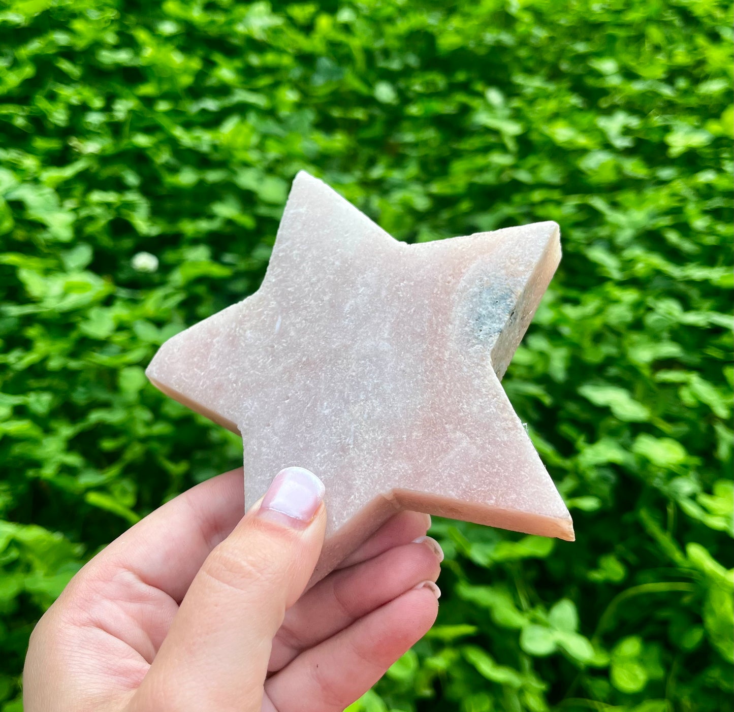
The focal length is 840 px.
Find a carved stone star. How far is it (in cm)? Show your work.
Location: (379, 371)
Edge pixels: (221, 313), (570, 518)
Size in the image = sqrt((570 - 221)**2 + (518 - 313)**2) = 405 px
Real size ~ 9.2 cm
Distance = focal length * real size / size in the image = 840 * 9.2 / 405 = 19.1 cm
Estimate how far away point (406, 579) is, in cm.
19.8
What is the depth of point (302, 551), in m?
0.172
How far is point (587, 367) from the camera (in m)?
0.252
